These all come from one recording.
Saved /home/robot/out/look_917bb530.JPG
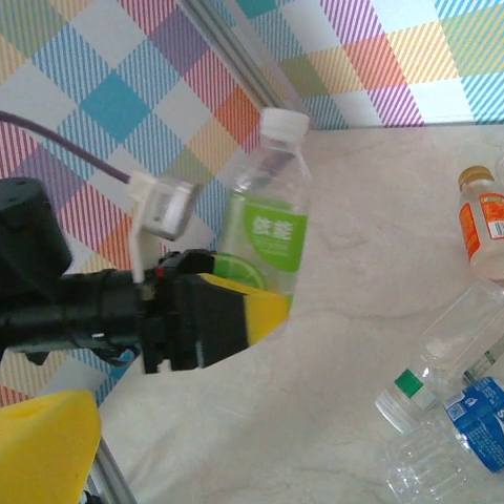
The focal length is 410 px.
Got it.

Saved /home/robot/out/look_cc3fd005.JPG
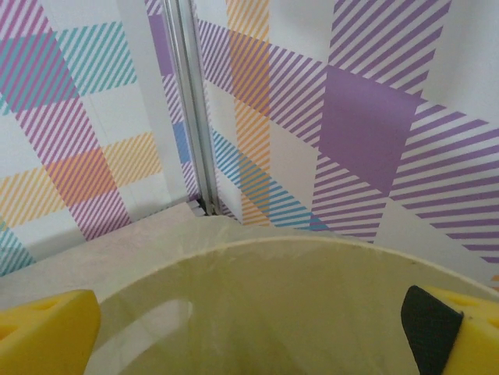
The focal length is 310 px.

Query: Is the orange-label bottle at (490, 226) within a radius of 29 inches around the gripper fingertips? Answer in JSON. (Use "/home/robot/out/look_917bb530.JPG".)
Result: {"result": true}
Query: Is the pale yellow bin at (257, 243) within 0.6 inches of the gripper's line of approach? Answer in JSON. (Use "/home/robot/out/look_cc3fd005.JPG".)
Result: {"result": false}
